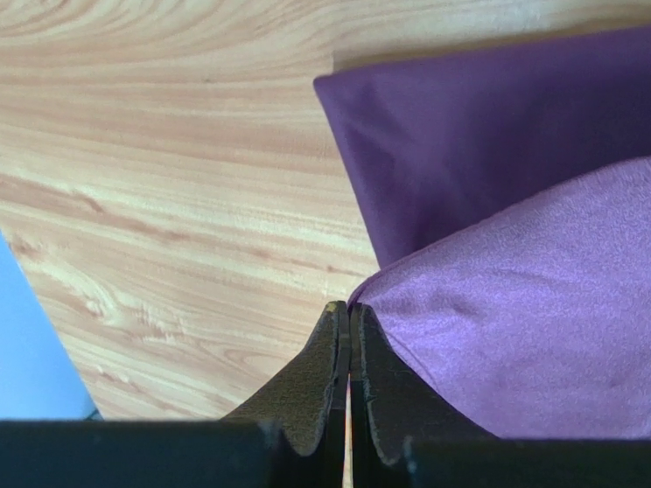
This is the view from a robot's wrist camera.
Input: If I'm looking through this camera, how far away is the napkin at (640, 254)? Give it in inches. Answer in JSON.
Output: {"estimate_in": 6.7}
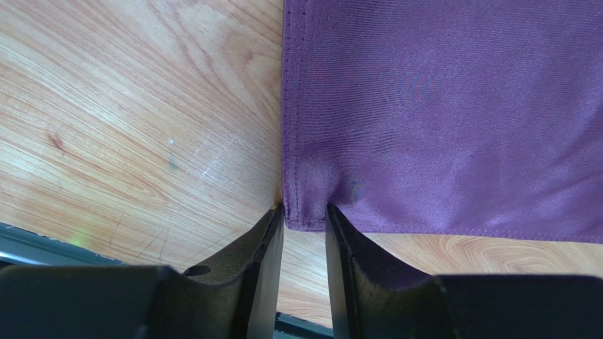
Input: If I'm looking through this camera, how far away is the hemmed napkin at (439, 120)? Give it in inches. Answer in JSON.
Output: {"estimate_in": 4.4}
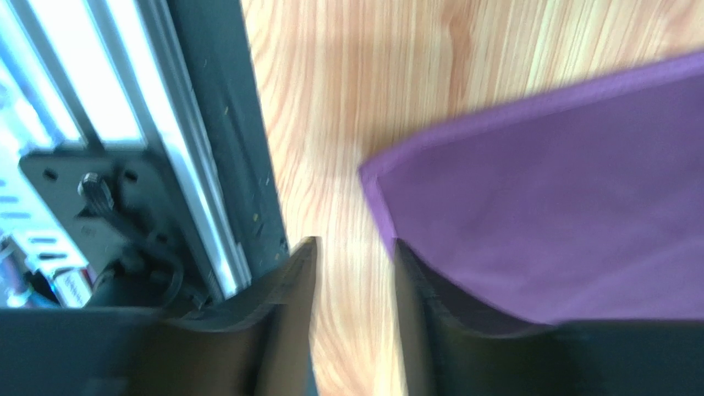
Input: If I'm looking through this camera, how far away is the napkin at (562, 215)? Give it in inches. Answer in JSON.
Output: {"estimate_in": 7.0}
